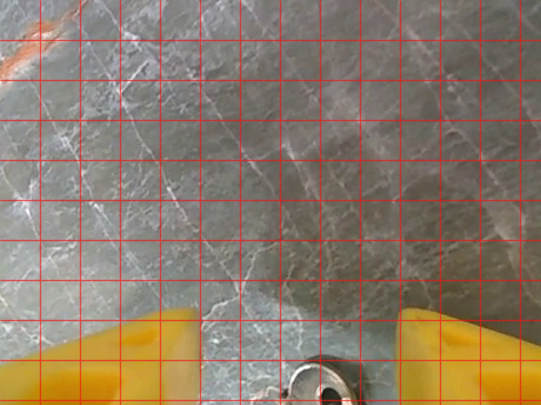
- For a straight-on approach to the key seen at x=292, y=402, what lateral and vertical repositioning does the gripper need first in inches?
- Left by 0.1 inches; down by 0.8 inches
